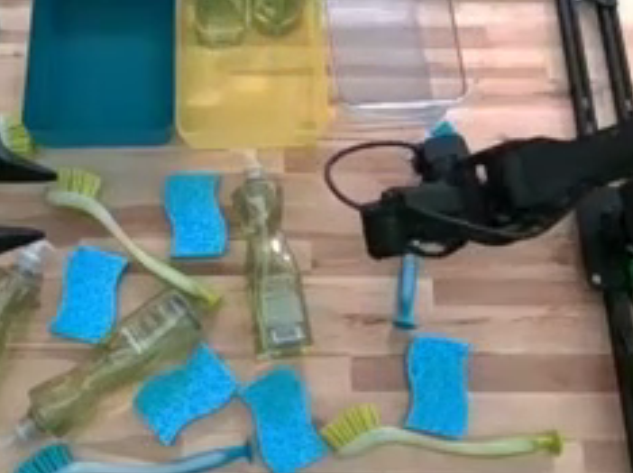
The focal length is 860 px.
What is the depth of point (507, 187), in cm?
76.6
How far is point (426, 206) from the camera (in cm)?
79.4
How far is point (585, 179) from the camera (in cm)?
73.4
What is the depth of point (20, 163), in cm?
90.6
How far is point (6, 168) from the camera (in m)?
0.911
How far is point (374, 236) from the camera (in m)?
0.912
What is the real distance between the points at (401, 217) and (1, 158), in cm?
41.3
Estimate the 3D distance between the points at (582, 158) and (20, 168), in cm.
55.0
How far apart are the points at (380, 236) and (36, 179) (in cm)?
36.8
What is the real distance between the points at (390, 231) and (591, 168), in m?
0.196
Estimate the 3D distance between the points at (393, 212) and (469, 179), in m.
0.078
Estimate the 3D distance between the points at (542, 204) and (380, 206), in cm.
20.3
